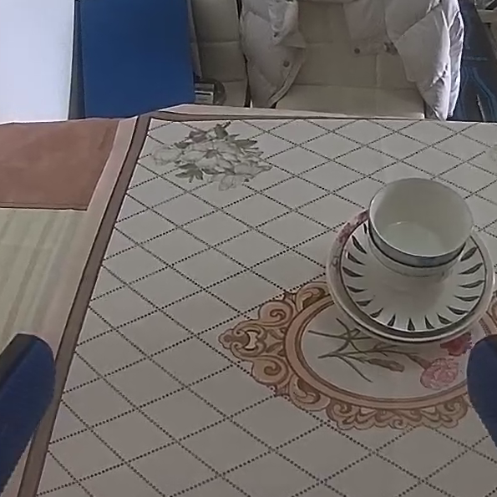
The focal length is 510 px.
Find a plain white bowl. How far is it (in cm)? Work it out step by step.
Location: (419, 221)
Opposite edges: (367, 226), (472, 226)
Size in the image = 472 - 367 = 105 px
Actual size ~ 11.8 cm
Distance = focal length * actual size / size in the image = 510 * 11.8 / 105 = 57.3 cm
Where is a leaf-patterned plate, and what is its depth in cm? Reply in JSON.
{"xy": [391, 305], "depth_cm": 57.8}
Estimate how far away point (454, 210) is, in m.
0.55
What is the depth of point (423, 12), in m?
1.19
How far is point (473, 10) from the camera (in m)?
2.11
